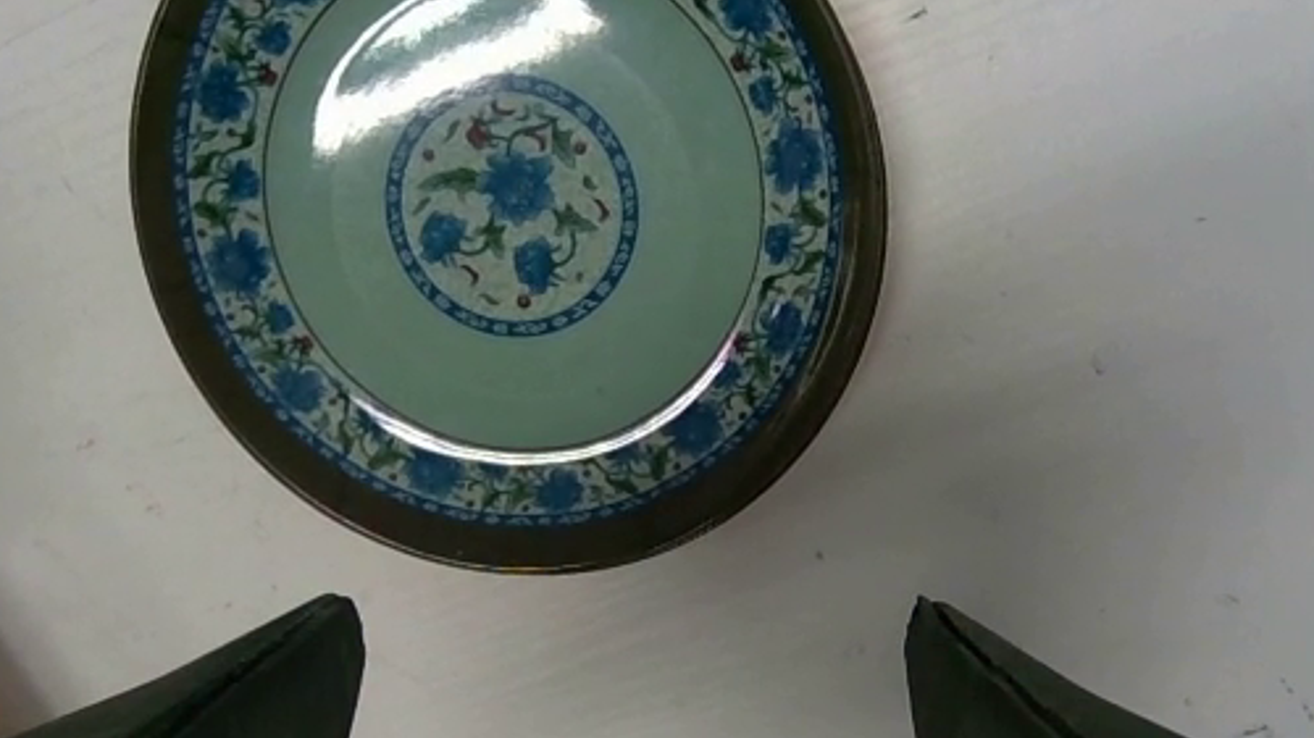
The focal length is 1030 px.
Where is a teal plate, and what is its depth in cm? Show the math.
Pixel: (508, 172)
Edges: (137, 217), (884, 217)
Size in the image = 884 - 137 = 747 px
Real size ~ 15.1 cm
Distance from the camera = focal length * real size / size in the image = 1030 * 15.1 / 747 = 20.8 cm
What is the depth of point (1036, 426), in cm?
23.2
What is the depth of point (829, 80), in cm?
19.4
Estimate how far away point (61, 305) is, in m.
0.244
